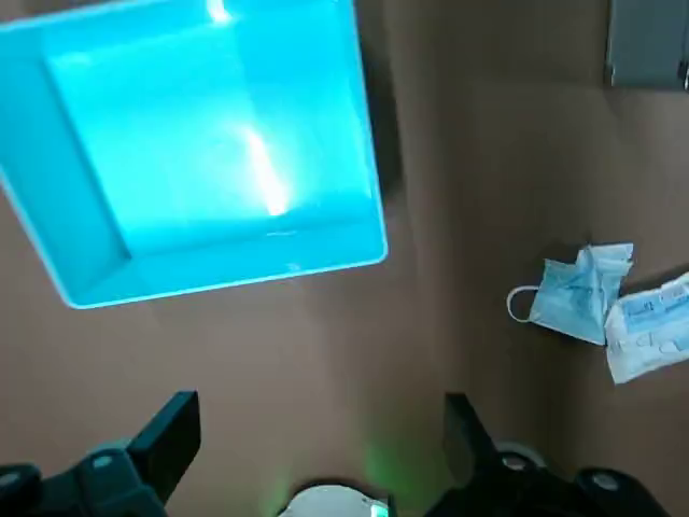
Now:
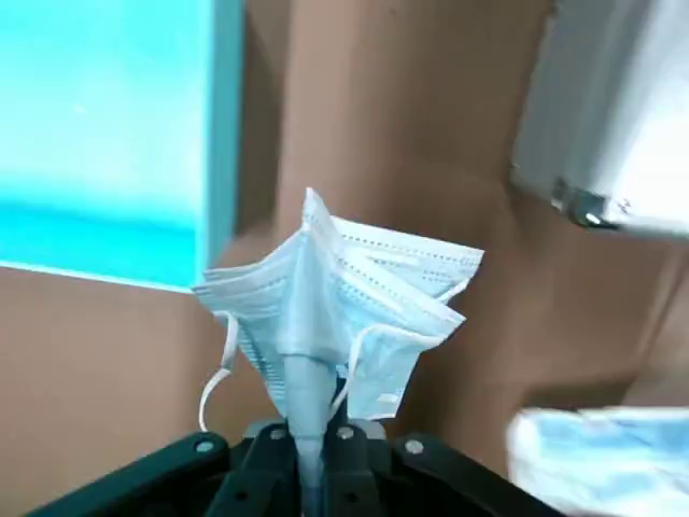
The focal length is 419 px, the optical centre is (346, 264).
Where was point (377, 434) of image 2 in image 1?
on the gripper
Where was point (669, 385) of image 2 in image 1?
out of view
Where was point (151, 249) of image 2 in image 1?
[311, 243]
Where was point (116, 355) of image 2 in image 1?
[289, 348]
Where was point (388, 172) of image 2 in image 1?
[492, 116]
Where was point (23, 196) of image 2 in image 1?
[186, 235]
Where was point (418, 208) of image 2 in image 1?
[525, 139]
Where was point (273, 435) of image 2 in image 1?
on the gripper
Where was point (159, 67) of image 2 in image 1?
[278, 88]
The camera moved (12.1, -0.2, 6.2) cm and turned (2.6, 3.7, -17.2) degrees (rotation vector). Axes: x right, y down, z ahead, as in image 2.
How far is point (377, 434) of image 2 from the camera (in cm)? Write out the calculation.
In image 1: it moves with the camera, so can't triangulate
Depth by eye: about 12.6 cm
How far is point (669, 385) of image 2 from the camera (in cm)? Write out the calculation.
In image 1: out of view, so can't triangulate
Depth by eye: about 45.2 cm
